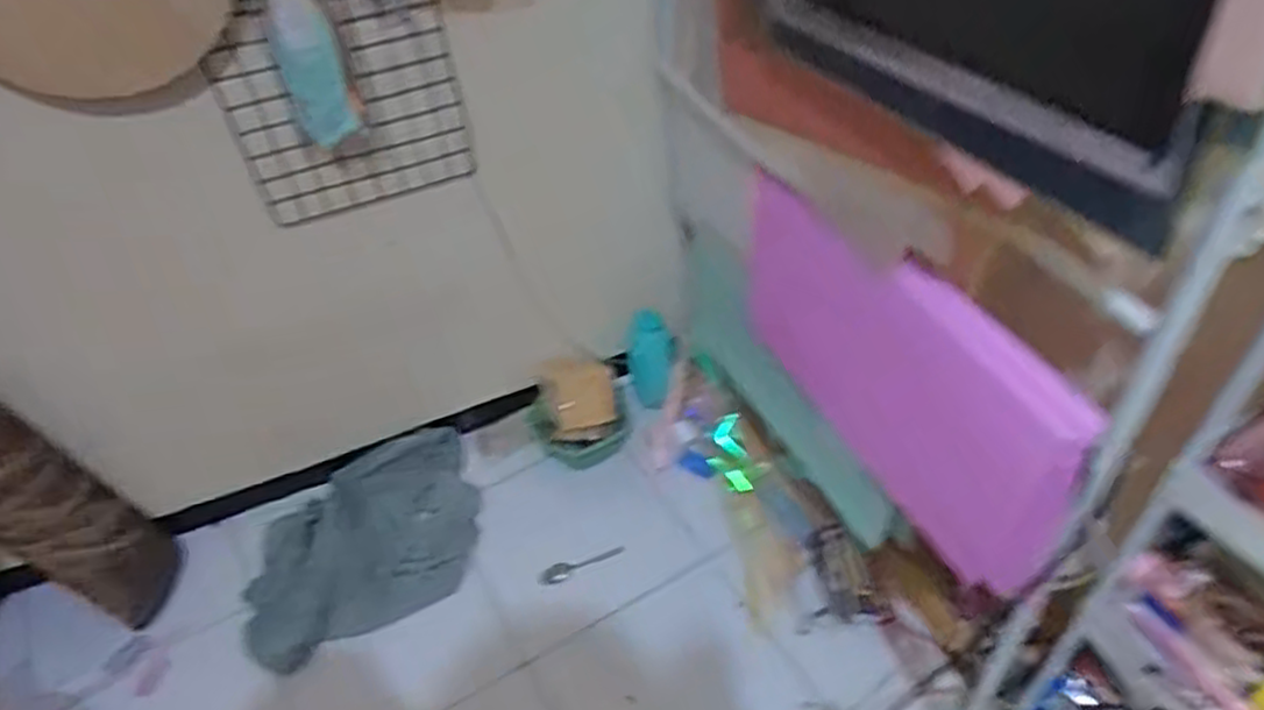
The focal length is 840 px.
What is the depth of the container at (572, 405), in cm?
179.6
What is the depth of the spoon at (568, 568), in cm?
166.0
